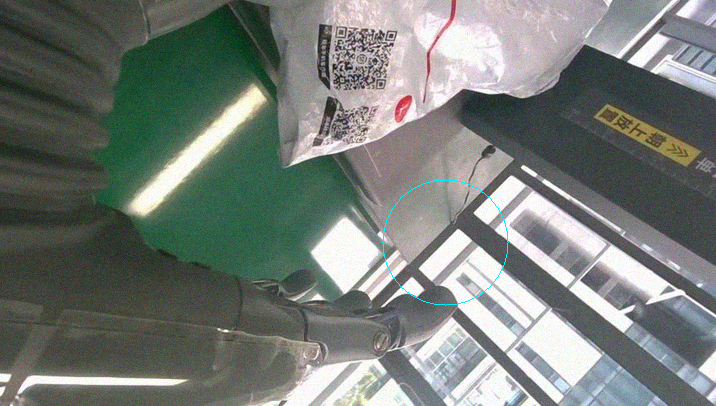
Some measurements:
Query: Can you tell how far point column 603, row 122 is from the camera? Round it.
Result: 33 centimeters
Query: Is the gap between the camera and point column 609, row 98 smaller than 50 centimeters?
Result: Yes
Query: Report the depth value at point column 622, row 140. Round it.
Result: 32 centimeters
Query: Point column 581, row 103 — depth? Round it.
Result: 35 centimeters
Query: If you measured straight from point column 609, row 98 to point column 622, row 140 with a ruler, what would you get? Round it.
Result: 5 centimeters
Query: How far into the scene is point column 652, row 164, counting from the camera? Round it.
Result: 31 centimeters
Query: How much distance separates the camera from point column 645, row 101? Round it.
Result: 33 centimeters
